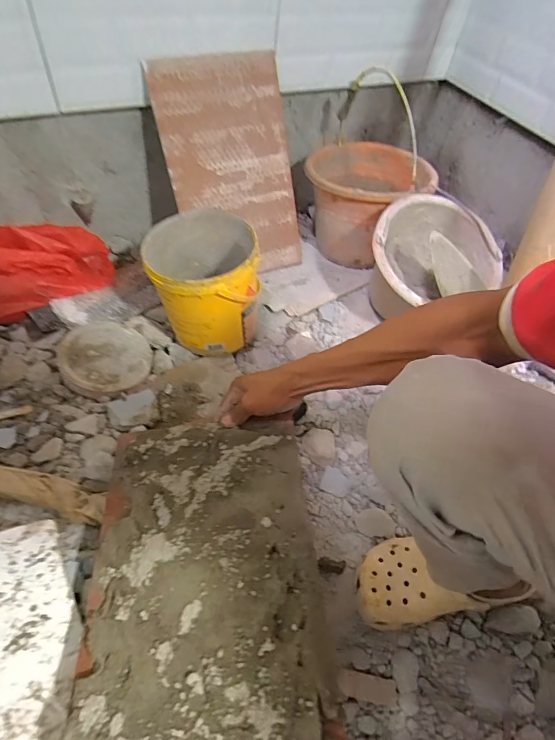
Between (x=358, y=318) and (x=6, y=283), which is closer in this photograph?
(x=6, y=283)

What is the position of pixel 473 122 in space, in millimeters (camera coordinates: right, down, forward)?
(503, -632, 1069)

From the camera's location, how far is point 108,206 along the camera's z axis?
926 mm

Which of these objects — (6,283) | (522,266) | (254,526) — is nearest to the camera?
(254,526)

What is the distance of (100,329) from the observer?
788 millimetres

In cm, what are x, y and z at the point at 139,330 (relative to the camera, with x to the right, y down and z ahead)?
(-27.0, -7.7, 81.5)

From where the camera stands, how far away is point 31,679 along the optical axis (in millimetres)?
441

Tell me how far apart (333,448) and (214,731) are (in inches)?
17.10

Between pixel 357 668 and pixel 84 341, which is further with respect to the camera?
pixel 84 341

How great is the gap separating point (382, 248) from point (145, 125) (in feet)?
1.79

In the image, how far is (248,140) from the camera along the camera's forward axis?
2.816 feet

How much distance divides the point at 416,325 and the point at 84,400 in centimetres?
55.8

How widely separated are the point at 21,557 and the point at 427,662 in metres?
0.55

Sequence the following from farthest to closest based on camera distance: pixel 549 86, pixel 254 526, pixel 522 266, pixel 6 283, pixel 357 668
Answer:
pixel 549 86
pixel 6 283
pixel 522 266
pixel 357 668
pixel 254 526

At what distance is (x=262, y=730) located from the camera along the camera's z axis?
356 millimetres

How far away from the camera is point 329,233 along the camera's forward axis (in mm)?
961

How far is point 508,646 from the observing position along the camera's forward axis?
0.58 m

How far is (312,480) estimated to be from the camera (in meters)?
0.69

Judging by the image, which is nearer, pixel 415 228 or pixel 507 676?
pixel 507 676

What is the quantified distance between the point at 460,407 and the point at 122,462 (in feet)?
1.46

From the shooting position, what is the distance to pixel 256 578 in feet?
1.48

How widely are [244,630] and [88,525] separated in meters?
0.27

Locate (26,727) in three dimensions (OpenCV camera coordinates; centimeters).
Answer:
(-25.3, 35.9, 42.0)
